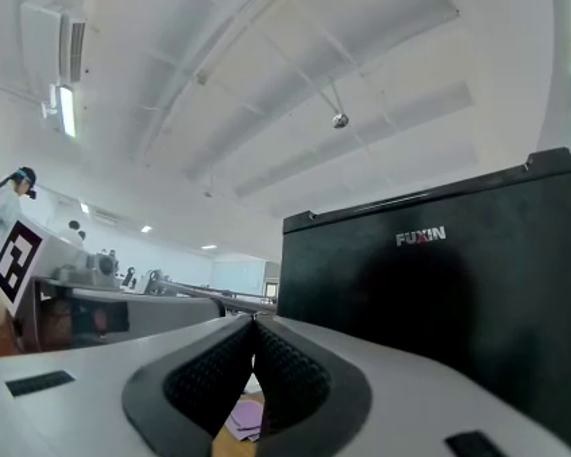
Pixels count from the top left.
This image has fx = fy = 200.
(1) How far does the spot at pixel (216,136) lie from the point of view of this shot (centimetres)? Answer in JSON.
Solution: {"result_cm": 343.5}
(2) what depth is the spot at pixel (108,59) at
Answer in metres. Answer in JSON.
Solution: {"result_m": 1.527}
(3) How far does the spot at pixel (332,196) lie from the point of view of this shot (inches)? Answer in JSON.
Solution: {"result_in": 213.7}
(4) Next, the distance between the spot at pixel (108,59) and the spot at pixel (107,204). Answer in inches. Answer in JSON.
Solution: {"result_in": 169.8}
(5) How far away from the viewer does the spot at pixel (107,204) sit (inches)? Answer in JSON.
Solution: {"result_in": 174.5}
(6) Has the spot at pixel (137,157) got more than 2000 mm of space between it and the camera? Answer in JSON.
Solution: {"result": true}
